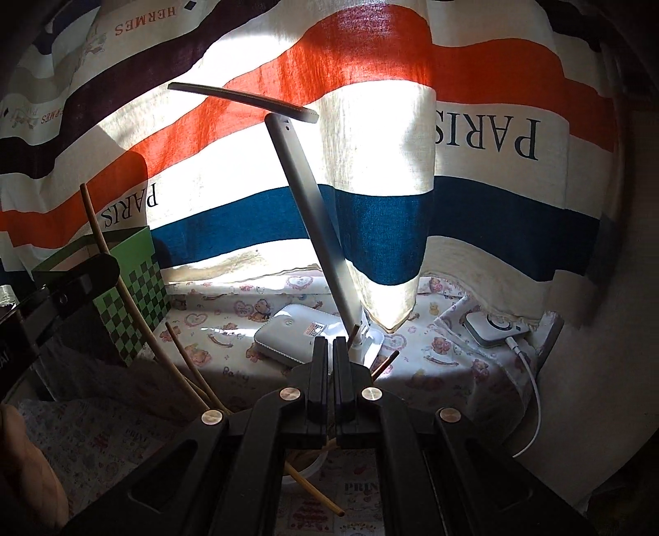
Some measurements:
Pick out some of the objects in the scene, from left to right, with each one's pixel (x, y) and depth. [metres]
- green checkered box: [133, 249], 0.241 m
- white bowl: [287, 480], 0.175 m
- white desk lamp: [288, 337], 0.263 m
- white charger: [489, 331], 0.275 m

